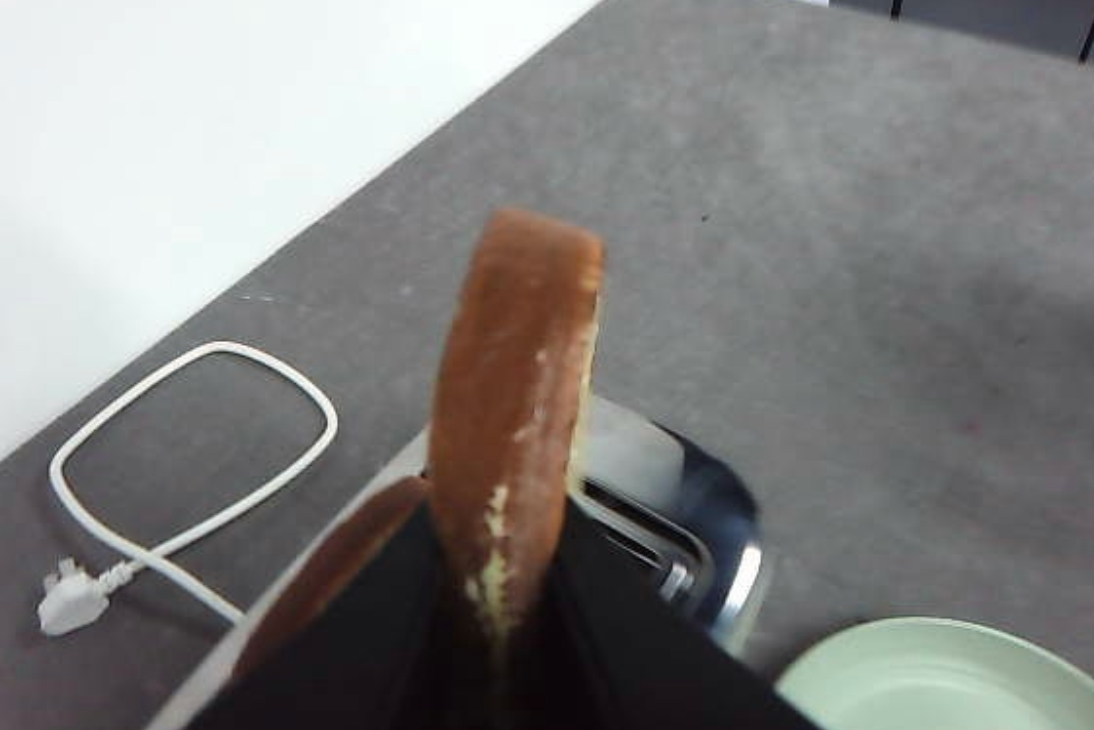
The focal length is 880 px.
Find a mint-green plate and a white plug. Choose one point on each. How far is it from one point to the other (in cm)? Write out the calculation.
Mint-green plate: pixel (940, 684), depth ≈ 46.2 cm
White plug: pixel (75, 602), depth ≈ 53.1 cm
Gap in the image plane ≈ 48.2 cm
Depth gap = 53.1 - 46.2 = 6.9 cm
Straight-line distance = √(gap in the image plane² + depth gap²) = √(48.2² + 6.9²) = 48.7 cm
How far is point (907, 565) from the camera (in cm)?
51.6
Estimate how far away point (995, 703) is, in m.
0.45
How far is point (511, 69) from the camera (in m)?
0.95
